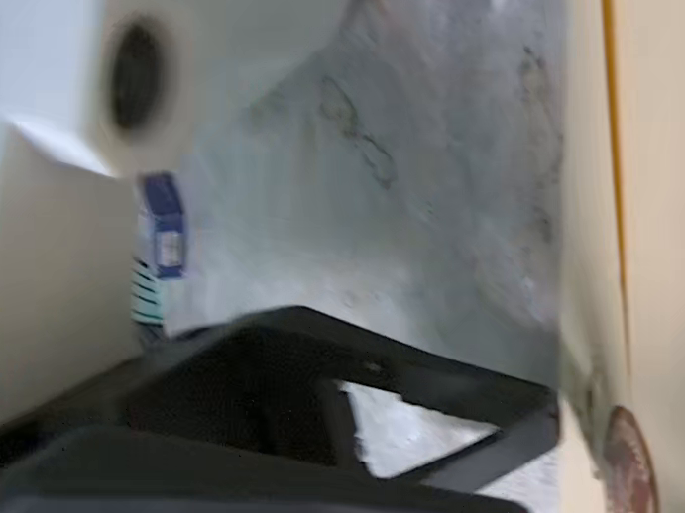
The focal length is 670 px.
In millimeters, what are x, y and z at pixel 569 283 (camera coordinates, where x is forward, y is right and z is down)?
(147, 51, 5)

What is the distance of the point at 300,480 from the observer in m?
0.12

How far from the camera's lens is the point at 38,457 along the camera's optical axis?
0.13 metres

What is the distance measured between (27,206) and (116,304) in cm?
3.1

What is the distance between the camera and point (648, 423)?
11.5cm

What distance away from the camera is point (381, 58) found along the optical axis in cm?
21.2

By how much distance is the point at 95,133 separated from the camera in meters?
0.14

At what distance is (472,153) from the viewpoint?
0.581ft

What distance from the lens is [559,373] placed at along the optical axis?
15.6cm

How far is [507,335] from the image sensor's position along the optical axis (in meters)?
0.17

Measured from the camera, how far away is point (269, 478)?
0.410ft

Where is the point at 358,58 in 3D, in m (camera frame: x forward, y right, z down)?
(0.225, 0.008, -0.056)

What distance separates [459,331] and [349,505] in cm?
8.5

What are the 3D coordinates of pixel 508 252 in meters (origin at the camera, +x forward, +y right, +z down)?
(0.169, 0.042, -0.002)

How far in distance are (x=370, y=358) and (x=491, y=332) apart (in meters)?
0.03
